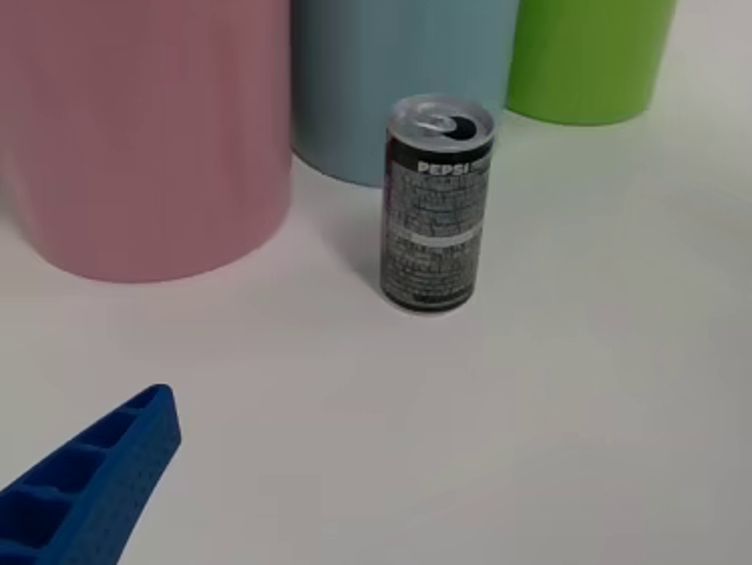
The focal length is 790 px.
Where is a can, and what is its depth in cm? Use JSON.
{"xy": [435, 206], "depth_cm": 37.5}
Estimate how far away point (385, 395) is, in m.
0.365
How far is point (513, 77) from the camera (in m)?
0.590
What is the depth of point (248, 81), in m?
0.391
